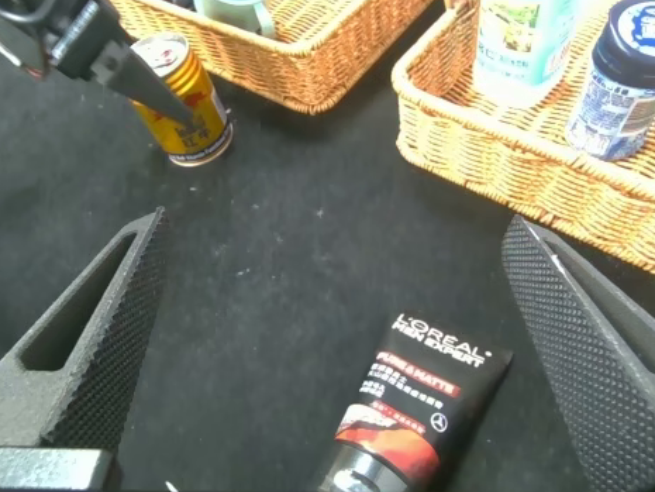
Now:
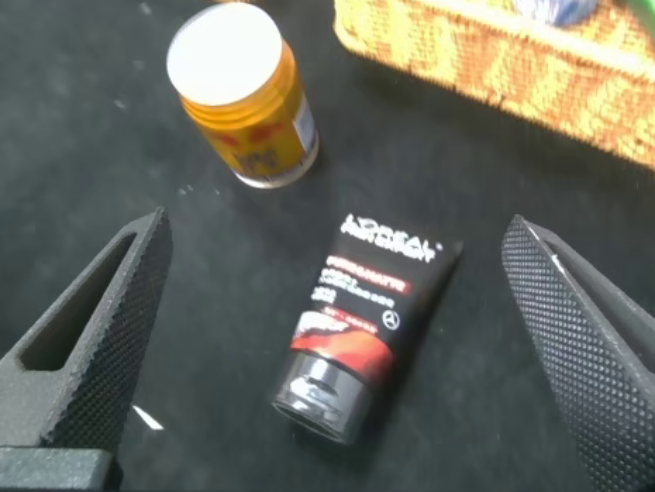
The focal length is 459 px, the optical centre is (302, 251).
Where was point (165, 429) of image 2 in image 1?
out of view
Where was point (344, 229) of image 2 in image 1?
[394, 326]
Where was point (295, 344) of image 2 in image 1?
[340, 435]
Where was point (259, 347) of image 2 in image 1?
[300, 435]
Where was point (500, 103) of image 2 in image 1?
[552, 221]
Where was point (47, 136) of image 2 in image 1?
[124, 210]
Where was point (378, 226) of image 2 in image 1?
[428, 327]
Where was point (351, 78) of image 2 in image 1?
[409, 186]
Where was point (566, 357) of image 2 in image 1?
on the gripper
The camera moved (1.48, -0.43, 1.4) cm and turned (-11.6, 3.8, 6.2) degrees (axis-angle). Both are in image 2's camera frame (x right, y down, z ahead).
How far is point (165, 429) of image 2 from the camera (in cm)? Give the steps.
In image 1: out of view, so can't triangulate
Depth ≈ 27.2 cm
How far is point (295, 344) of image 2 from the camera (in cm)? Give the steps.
In image 1: (340, 435)
Lens distortion: small
Without the rotation = (340, 435) rotated by (11.6, -3.8, -6.2) degrees = (322, 330)
Disparity in x = 322 - 295 = 27 px
Pixels from centre = 322 - 302 = 20 px
Depth = (focal length × move right - pixels from centre × move ahead) / disparity = (459 × 1.48 - 20 × 1.4) / 27 = (679.32 - 28) / 27 = 651.32 / 27 = 24.1 cm
